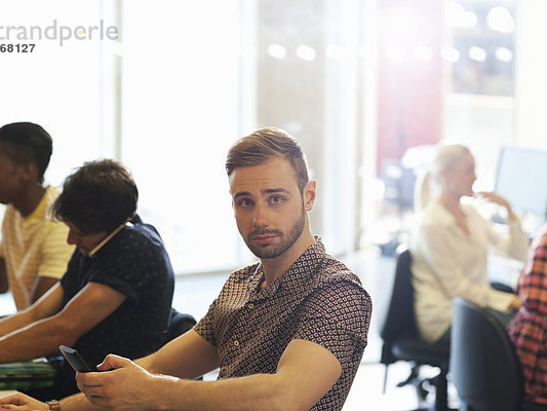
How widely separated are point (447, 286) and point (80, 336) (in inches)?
74.3

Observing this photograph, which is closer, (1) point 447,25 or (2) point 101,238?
(2) point 101,238

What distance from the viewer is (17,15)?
3.52 metres

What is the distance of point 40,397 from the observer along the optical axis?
6.77 ft

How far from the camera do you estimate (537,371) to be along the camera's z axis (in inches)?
101

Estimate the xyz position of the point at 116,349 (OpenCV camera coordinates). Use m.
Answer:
(-0.44, 0.40, 2.08)

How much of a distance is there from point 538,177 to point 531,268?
1.83m

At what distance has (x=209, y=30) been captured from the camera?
14.5ft

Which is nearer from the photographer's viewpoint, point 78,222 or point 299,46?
point 78,222

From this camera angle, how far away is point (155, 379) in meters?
1.37

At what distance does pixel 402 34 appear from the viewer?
796cm

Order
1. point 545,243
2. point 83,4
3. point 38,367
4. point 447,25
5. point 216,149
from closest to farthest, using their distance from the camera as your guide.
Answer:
point 38,367 < point 545,243 < point 83,4 < point 216,149 < point 447,25

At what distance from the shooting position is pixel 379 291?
5.69 metres

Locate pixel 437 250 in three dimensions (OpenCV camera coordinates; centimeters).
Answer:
(75, 20, 341)

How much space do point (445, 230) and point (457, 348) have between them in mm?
777

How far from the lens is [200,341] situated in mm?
1761

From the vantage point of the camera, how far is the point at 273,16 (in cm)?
483

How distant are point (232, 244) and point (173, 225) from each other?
1.44 ft

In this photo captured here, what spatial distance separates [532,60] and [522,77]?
0.16m

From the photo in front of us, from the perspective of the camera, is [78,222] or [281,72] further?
[281,72]

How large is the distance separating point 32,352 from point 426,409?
2.37 metres

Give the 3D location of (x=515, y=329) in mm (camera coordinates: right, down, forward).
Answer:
(864, 441, 2660)

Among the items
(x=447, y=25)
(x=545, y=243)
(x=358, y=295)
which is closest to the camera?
(x=358, y=295)
